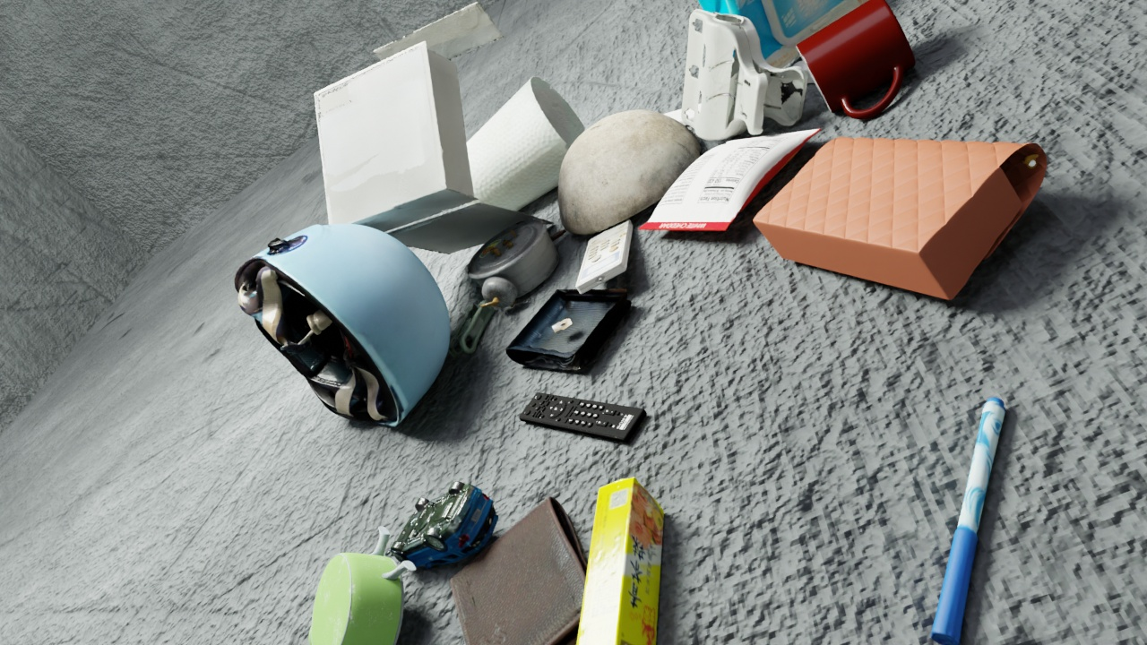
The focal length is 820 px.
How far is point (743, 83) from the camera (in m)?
0.80
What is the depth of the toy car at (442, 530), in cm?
63.9
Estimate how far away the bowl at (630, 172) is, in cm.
91.9
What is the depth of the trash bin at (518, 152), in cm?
107.8
